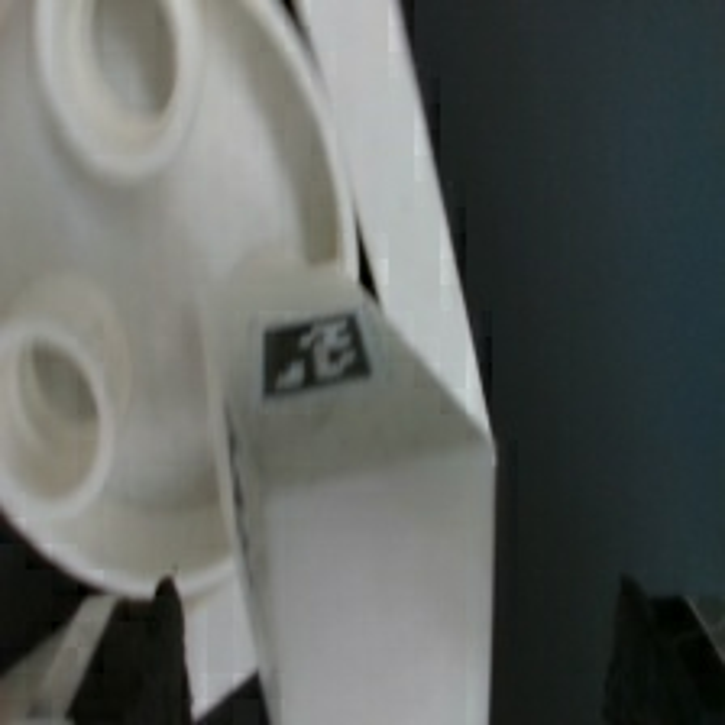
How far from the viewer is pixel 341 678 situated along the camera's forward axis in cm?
8.2

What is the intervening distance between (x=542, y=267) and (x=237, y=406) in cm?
11.9

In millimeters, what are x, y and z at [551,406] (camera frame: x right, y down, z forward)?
(67, 10, 188)

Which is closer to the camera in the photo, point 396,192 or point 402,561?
point 402,561

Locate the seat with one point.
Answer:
[131,195]

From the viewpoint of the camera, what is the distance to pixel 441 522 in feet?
0.258

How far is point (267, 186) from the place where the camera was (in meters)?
0.144

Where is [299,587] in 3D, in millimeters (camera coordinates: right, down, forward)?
(-10, 20, 77)

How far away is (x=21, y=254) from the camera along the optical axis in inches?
5.39

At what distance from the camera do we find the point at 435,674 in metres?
0.085

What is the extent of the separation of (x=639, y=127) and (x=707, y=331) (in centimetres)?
5.8

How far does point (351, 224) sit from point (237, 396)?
0.154 ft

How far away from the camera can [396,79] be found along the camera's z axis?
0.402 ft

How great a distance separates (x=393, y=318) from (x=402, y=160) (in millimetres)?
24

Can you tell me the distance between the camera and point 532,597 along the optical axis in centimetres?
20.6

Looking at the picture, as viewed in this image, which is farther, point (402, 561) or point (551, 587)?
point (551, 587)

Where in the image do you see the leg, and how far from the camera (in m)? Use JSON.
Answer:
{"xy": [373, 535], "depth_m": 0.077}

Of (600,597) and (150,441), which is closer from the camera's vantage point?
(150,441)

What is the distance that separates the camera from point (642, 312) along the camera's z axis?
18.6cm
